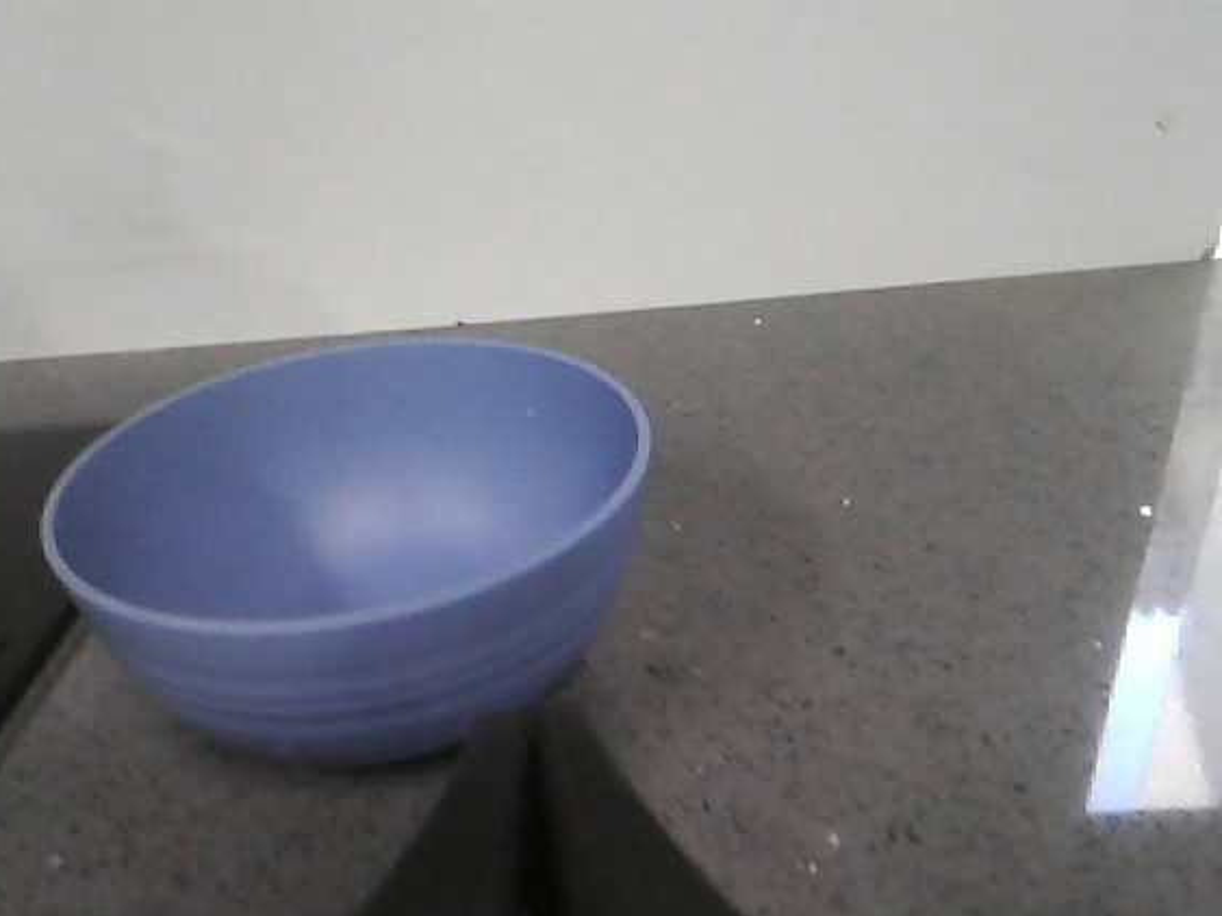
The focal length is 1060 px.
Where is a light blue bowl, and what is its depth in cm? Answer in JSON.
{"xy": [350, 552], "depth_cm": 32.3}
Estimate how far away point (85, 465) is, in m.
0.27
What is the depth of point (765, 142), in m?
0.51
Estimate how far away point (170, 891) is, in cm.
24.5
